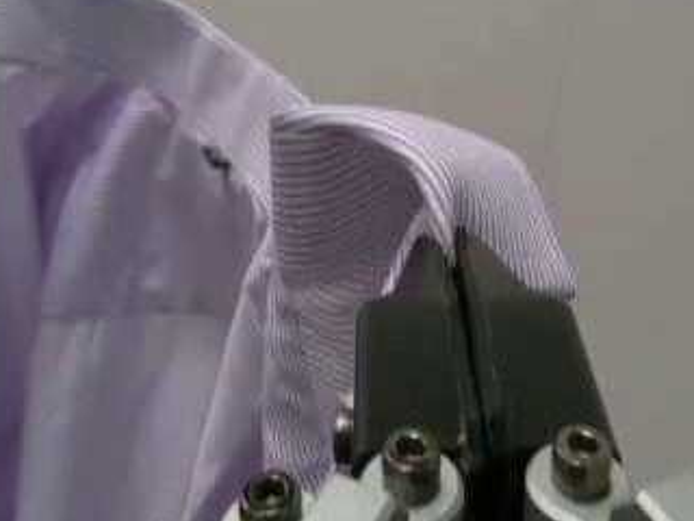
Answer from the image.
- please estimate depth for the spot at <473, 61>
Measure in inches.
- 27.3 inches.
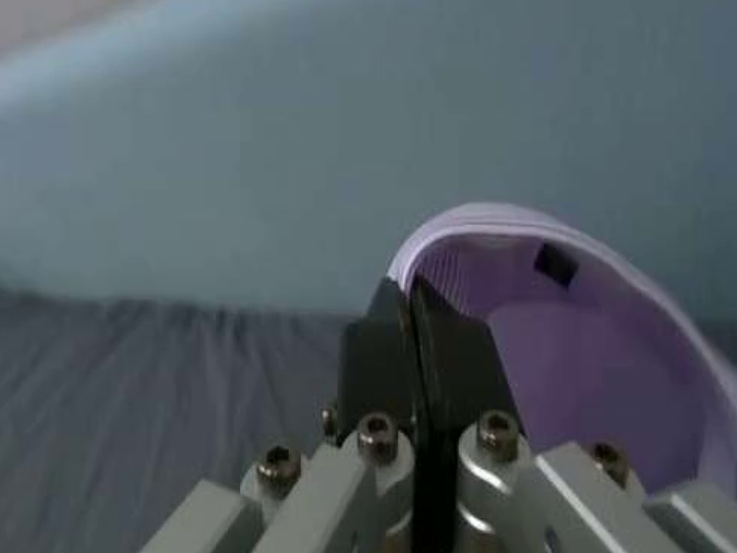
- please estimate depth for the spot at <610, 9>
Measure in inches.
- 16.4 inches.
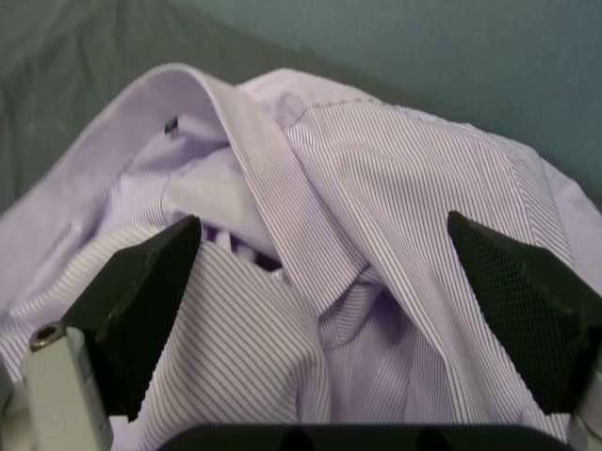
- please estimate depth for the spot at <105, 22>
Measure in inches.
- 16.4 inches.
